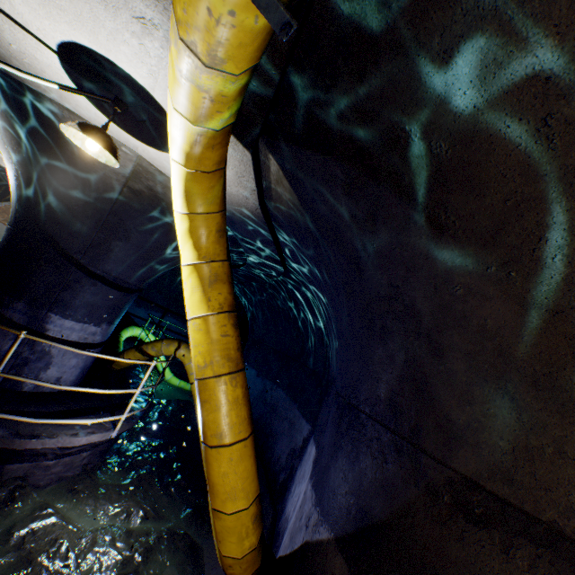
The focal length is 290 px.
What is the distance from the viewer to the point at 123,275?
527cm

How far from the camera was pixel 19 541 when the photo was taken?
3.18 meters

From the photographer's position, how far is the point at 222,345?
7.57 ft

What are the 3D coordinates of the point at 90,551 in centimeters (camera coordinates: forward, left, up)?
(342, 235, -314)

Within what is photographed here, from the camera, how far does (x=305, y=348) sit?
7.41 metres

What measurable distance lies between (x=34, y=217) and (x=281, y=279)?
463 cm

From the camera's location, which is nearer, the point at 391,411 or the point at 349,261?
the point at 391,411

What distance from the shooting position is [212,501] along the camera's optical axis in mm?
2240

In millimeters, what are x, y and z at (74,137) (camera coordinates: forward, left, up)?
(2557, 1898, 1338)

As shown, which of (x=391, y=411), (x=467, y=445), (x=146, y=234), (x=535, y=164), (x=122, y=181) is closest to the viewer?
(x=535, y=164)

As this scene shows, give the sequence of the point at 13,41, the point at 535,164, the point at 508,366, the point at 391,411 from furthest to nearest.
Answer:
the point at 13,41 > the point at 391,411 > the point at 508,366 > the point at 535,164

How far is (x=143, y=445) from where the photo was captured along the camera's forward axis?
618 cm

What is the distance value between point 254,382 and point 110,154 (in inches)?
326

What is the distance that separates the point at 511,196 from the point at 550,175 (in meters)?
0.14

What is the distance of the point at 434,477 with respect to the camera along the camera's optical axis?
61.7 inches

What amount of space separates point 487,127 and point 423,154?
28 cm

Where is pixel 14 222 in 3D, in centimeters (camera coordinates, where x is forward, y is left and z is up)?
(473, 448, 107)

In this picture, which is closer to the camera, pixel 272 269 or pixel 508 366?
pixel 508 366

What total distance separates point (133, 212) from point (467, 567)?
523 centimetres

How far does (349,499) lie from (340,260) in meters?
1.84

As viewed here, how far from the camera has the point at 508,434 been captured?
134 centimetres

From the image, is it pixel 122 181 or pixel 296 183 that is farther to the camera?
pixel 122 181

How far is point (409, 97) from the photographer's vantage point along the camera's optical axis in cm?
131
